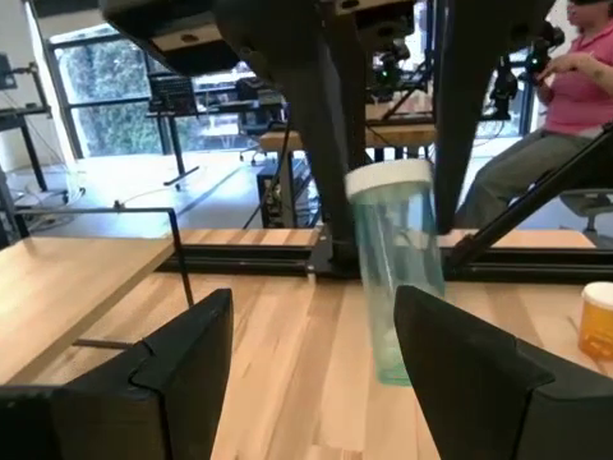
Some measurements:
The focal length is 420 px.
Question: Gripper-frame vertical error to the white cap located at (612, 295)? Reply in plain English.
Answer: It's 5.4 inches down.

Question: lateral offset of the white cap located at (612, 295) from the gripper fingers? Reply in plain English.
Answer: 12.5 inches right, more or less.

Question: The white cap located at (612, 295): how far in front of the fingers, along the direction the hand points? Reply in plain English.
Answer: Estimated 10.2 inches.

